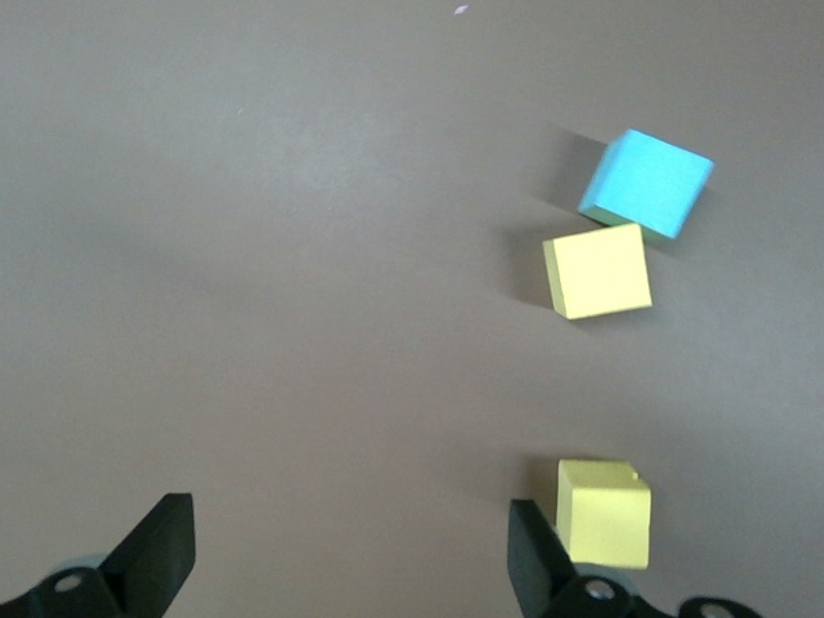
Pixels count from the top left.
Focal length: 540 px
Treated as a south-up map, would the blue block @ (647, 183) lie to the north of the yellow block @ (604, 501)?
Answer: no
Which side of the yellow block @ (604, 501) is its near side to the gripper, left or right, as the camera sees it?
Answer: left
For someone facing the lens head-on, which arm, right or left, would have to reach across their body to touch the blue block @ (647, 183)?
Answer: right
